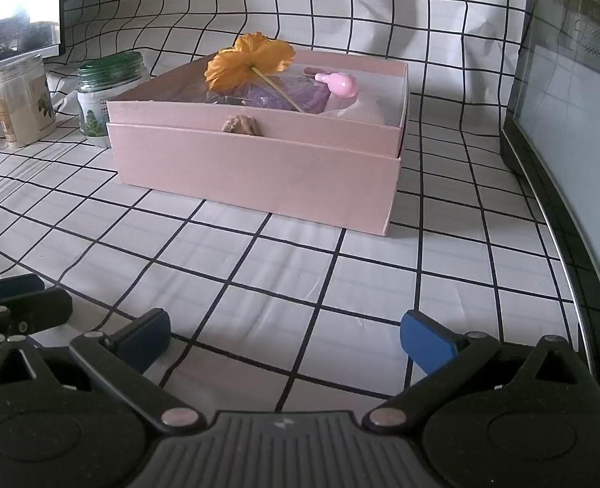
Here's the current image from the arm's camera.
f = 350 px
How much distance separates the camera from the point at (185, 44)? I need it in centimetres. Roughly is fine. That's 38 cm.
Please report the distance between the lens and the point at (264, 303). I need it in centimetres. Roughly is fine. Estimated at 17 cm.
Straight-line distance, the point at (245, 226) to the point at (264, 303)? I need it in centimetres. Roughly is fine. I get 6 cm.
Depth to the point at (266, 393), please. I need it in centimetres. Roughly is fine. Estimated at 13 cm.
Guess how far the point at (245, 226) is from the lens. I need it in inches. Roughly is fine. The depth is 8 in.
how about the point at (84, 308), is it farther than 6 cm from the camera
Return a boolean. True
